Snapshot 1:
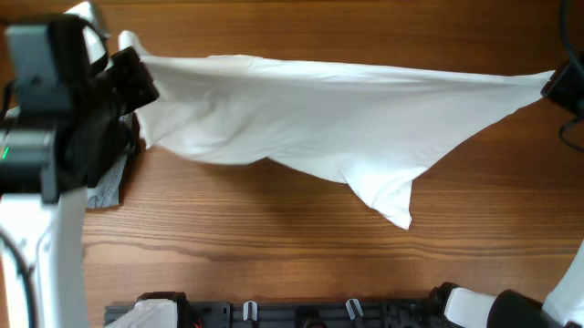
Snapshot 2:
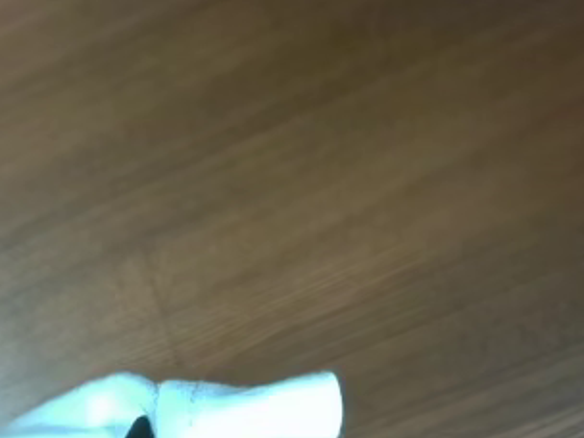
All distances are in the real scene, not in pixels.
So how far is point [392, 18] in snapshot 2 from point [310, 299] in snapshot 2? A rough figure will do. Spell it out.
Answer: Twenty-two centimetres.
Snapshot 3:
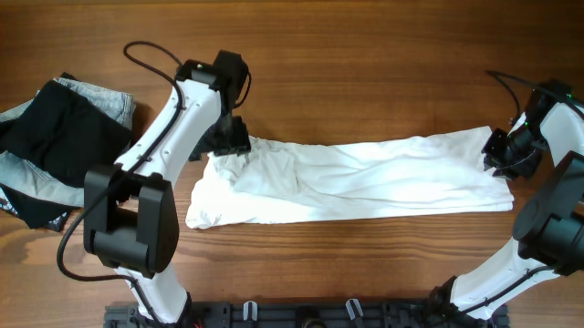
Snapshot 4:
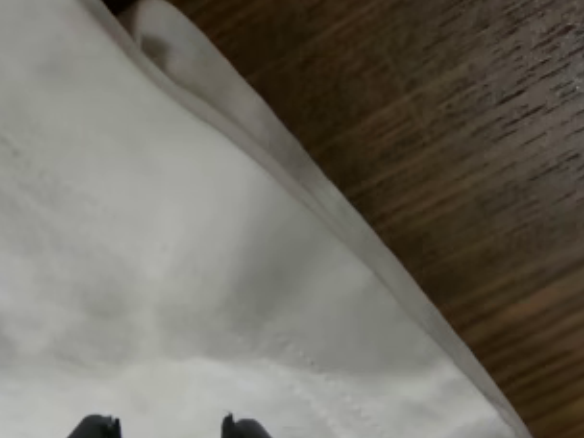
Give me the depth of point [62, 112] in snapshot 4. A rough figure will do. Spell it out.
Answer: Nine centimetres.
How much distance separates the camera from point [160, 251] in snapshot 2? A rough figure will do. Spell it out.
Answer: Forty-five centimetres.
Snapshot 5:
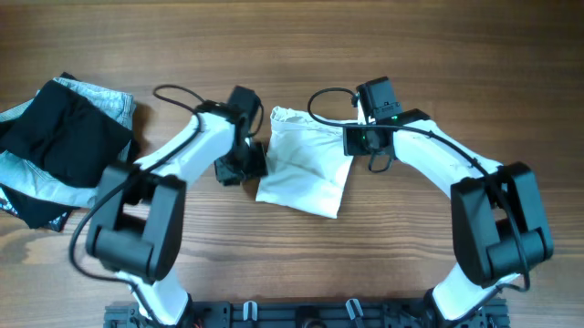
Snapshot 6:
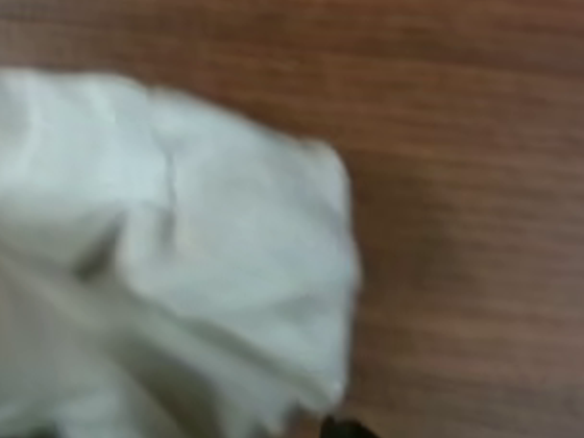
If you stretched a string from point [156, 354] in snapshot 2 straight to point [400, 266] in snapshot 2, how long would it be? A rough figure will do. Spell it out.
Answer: Eighteen centimetres.
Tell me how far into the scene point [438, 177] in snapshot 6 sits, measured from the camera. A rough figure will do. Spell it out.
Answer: Eleven centimetres.
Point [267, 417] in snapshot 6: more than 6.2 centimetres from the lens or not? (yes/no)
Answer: Yes.
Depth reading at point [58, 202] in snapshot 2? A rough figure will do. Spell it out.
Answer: Forty-seven centimetres.
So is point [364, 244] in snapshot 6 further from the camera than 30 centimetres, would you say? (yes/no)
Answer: No.
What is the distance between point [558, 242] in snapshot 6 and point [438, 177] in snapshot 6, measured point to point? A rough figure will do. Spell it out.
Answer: Two centimetres.
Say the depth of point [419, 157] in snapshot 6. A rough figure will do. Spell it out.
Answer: Eleven centimetres.
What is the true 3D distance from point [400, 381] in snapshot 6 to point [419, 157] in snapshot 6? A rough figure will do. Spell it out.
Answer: Four centimetres.
